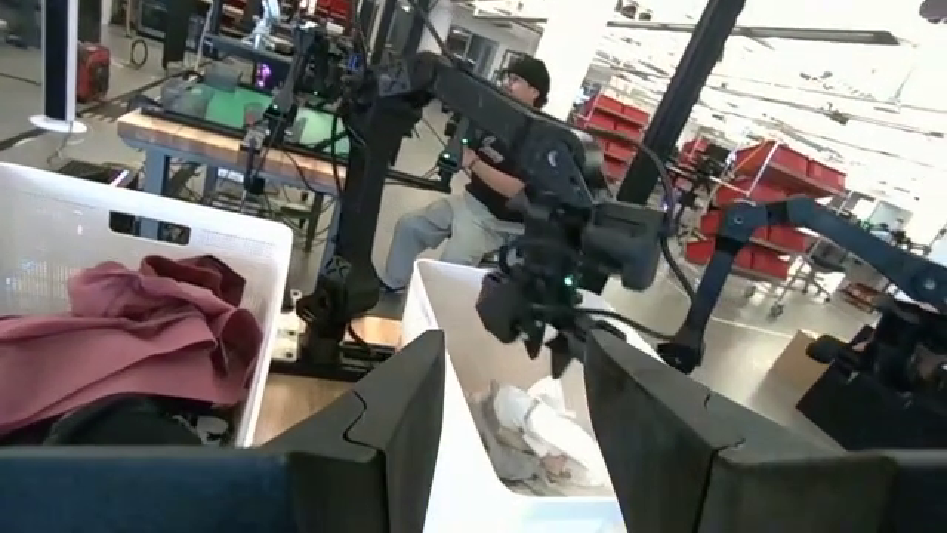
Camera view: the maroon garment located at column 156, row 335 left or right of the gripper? left
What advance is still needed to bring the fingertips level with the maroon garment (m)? 0.265
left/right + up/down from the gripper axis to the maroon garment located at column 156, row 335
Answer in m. left by 0.285, down by 0.135
